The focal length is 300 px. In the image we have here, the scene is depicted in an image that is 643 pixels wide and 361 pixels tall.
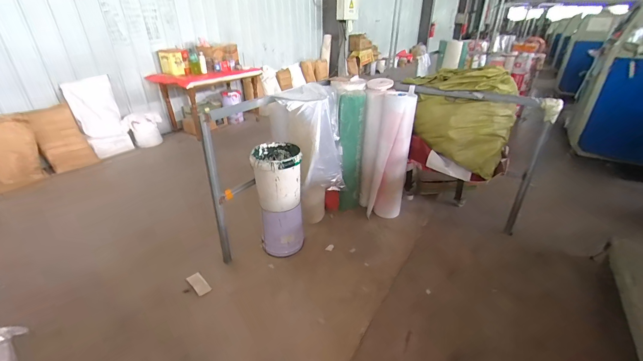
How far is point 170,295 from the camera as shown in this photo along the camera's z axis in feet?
5.800

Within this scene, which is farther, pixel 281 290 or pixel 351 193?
pixel 351 193

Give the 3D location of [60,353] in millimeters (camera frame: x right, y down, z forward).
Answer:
(-1342, 891, 1523)

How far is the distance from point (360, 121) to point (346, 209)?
0.727 m

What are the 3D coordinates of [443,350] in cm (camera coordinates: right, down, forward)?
(60.7, 84.6, 147.1)

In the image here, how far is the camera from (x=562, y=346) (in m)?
1.324

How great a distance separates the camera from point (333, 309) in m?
1.702

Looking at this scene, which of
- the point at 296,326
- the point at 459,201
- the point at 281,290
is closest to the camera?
the point at 296,326

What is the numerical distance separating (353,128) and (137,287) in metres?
1.669

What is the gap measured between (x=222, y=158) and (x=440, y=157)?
4.843 feet

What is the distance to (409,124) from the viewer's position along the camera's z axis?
72.51 inches

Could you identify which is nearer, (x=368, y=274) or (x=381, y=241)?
(x=368, y=274)

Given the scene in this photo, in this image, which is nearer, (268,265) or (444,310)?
(444,310)

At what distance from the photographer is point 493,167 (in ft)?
5.954

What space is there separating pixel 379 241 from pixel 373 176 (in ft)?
1.590

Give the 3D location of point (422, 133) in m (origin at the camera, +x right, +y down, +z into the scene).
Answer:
(0.704, -0.327, 2.062)

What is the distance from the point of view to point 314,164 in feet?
6.352

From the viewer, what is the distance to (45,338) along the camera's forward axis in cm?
155.5

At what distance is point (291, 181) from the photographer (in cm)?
172.1

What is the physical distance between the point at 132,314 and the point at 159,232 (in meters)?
0.488

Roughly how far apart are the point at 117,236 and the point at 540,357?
93.09 inches

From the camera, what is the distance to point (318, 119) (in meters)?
1.803

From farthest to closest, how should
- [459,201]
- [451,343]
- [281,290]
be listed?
[459,201], [281,290], [451,343]
